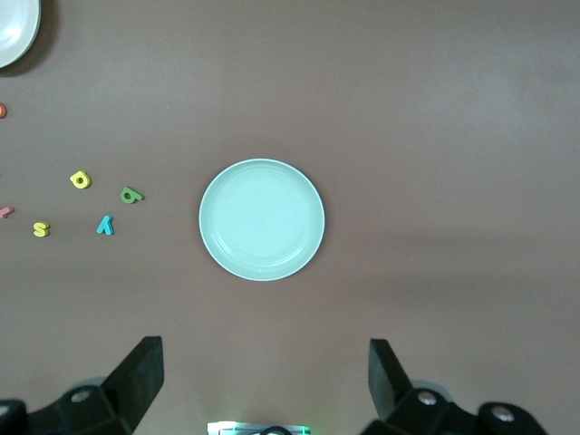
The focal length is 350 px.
Q: Does the gap between the lens and the dark green letter exceed 30 cm? Answer in JSON.
A: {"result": true}
Q: Where in the image do you see the green plate, and how far from the camera (in centimetres)? Answer in JSON.
A: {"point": [261, 219], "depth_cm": 58}
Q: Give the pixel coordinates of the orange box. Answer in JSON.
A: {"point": null}
Q: Say the depth of the spot at pixel (382,365). In centimetres, please. Round it. Answer in JSON.
A: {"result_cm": 12}
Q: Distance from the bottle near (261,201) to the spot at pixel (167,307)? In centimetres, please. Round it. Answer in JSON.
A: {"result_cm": null}
